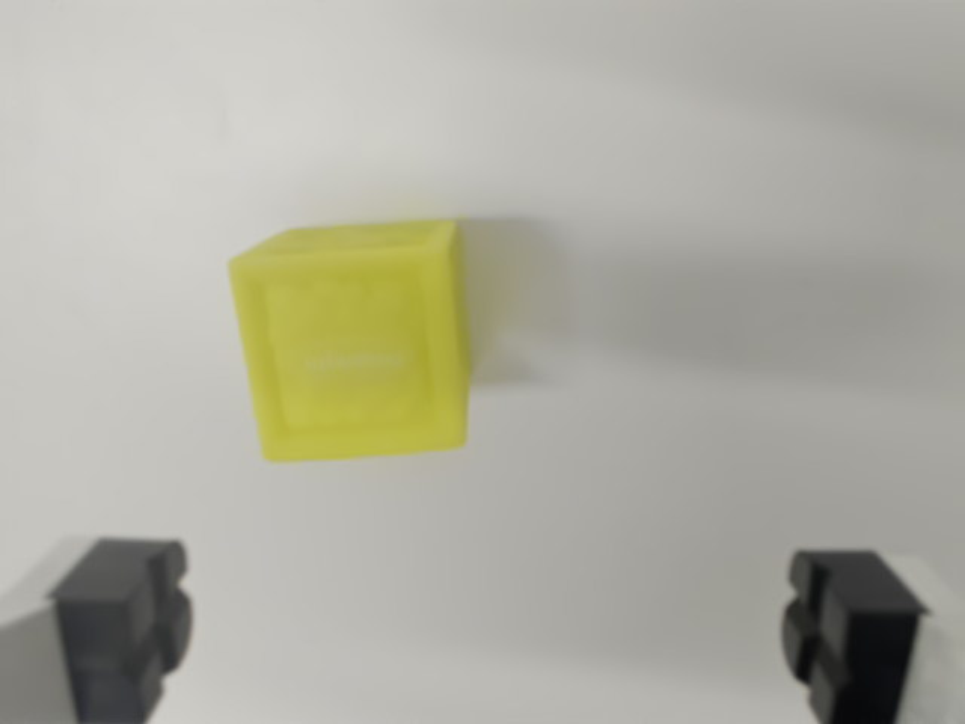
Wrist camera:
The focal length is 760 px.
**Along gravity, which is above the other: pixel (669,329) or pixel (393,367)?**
pixel (393,367)

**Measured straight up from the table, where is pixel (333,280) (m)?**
about 0.047 m

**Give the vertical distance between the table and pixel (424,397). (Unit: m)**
about 0.048 m

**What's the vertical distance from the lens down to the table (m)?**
about 0.238 m

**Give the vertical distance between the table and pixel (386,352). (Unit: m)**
about 0.047 m

